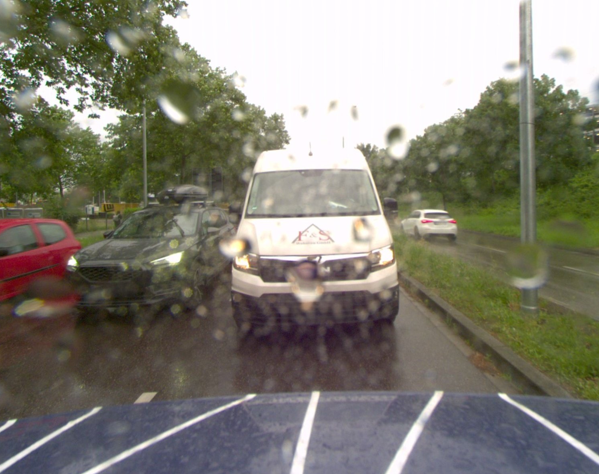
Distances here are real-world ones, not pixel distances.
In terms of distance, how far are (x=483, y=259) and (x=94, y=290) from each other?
10433 millimetres

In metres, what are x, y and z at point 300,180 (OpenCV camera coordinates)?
(0.03, -0.82, 5.17)

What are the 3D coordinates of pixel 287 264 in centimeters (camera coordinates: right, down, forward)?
(-12, 28, 388)

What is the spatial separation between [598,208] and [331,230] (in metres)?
26.7

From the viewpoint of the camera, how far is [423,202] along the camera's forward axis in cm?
6200

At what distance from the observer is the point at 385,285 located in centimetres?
401

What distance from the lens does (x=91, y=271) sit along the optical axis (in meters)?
5.09

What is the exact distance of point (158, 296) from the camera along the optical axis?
516cm

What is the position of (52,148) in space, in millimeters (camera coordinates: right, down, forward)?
(-9042, -3278, 13683)

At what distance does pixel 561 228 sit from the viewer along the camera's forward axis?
18.6 metres

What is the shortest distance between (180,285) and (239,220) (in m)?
1.39

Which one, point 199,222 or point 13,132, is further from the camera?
point 13,132

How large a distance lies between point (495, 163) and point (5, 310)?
2740cm

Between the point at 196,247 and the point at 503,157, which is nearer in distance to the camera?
the point at 196,247

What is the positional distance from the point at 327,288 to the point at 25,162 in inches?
500

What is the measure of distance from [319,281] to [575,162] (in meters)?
22.8

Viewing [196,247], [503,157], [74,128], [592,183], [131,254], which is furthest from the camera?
[74,128]

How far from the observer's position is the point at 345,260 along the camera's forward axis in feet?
12.7

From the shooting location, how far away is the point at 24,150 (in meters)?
11.9

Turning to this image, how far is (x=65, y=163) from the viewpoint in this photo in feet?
47.9

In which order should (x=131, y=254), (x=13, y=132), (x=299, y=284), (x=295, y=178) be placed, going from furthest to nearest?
(x=13, y=132), (x=131, y=254), (x=295, y=178), (x=299, y=284)

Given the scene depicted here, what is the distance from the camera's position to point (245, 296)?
12.9ft

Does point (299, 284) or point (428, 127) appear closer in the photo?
point (299, 284)
